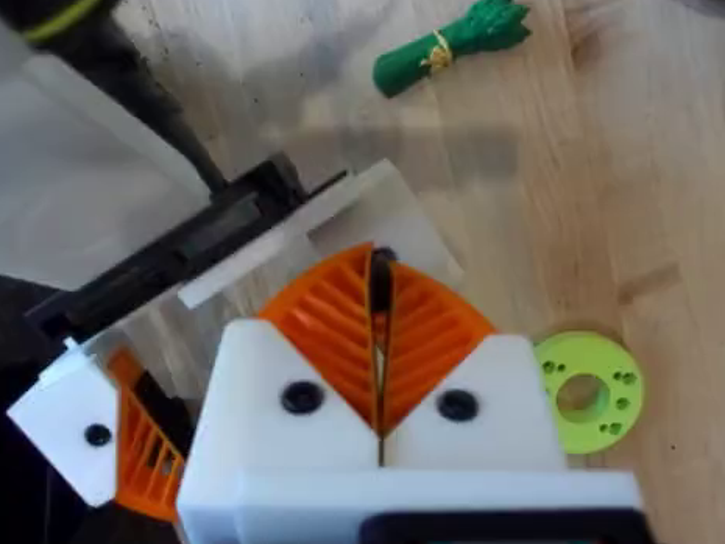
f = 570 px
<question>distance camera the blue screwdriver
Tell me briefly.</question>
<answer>This image doesn't seem to have a blue screwdriver in it.</answer>
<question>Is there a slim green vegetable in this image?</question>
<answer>Yes</answer>
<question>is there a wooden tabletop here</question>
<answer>Yes</answer>
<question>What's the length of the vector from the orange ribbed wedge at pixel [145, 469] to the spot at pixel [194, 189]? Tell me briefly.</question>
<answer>That's roughly 127 mm.</answer>
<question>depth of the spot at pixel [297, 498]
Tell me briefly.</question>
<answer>Roughly 114 mm from the viewpoint.</answer>
